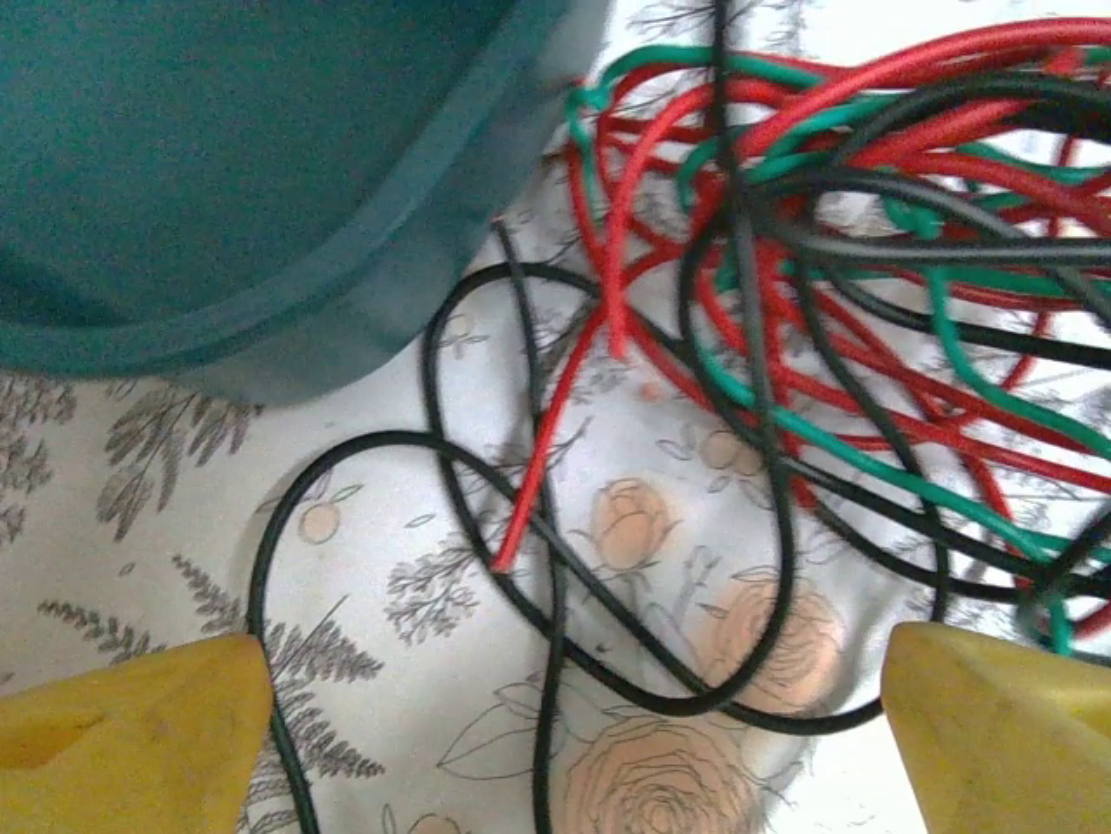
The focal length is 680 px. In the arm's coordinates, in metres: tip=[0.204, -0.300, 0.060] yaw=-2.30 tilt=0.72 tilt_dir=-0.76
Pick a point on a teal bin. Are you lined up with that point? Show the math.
Teal bin: at (252, 190)
Going straight down, the gripper lands at: (569, 645)
Offset right in the picture: about -0.072 m
Offset up in the picture: about 0.101 m
Picture right, in the arm's axes = (cos(yaw), sin(yaw)) = (cos(-2.30), sin(-2.30)) = (-0.666, -0.746)
Picture up, in the arm's axes = (-sin(yaw), cos(yaw)) = (0.746, -0.666)
Move = offset right * picture right + offset up * picture up = -0.072 * (-0.666, -0.746) + 0.101 * (0.746, -0.666) = (0.123, -0.014) m
Goal = tip + move = (0.204, -0.300) + (0.123, -0.014) = (0.327, -0.314) m
Distance to move = sqrt(0.123^2 + (-0.014)^2) = 0.124 m
Lined up (within 0.02 m)? 0.124 >= 0.02, so no
